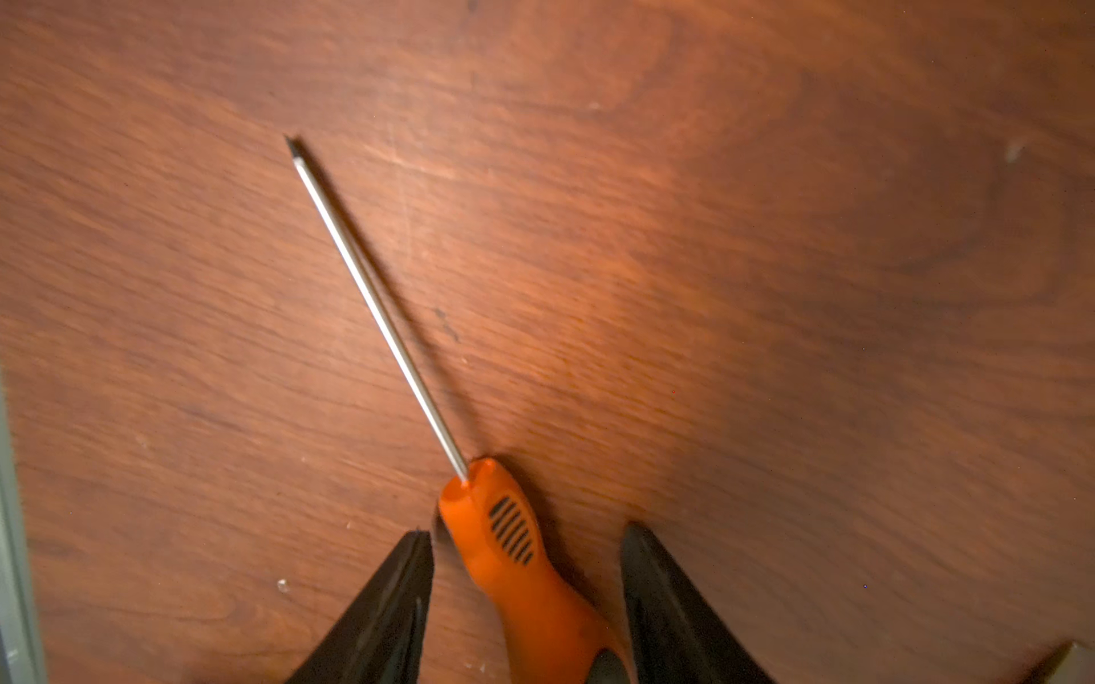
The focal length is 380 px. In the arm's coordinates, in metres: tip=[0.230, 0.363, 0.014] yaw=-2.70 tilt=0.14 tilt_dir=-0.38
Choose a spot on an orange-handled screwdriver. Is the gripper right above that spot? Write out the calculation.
Orange-handled screwdriver: at (515, 568)
Spot straight below the gripper: (536, 557)
Gap right in the picture ≈ -0.004 m
Gap up in the picture ≈ 0.010 m, ignoring height (the point only appears below the landing spot because of the viewpoint)
Picture right, in the arm's axes = (cos(yaw), sin(yaw)) = (cos(-2.70), sin(-2.70)) = (-0.904, -0.427)
Picture up, in the arm's axes = (-sin(yaw), cos(yaw)) = (0.427, -0.904)
Move = gap right × picture right + gap up × picture up = -0.004 × (-0.904, -0.427) + 0.010 × (0.427, -0.904) = (0.008, -0.007) m
Goal = tip + move = (0.230, 0.363) + (0.008, -0.007) = (0.238, 0.356) m
Distance to move = √(0.008² + (-0.007)²) = 0.011 m
Lined up (within 0.02 m)? 0.011 < 0.02, so yes
